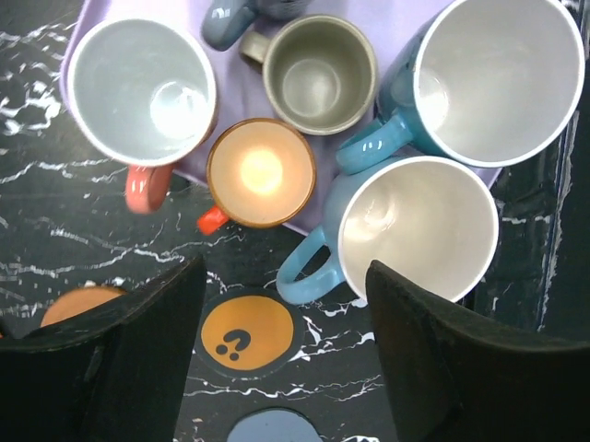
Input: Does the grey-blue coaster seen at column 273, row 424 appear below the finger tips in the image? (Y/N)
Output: Y
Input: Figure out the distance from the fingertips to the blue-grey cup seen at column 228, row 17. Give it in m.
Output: 0.131 m
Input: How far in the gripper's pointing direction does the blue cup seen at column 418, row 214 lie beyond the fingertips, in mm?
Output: 73 mm
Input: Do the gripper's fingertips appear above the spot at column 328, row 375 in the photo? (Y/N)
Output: Y
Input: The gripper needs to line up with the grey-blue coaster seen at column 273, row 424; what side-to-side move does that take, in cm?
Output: 1.1 cm to the left
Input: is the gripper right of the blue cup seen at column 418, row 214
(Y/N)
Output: N
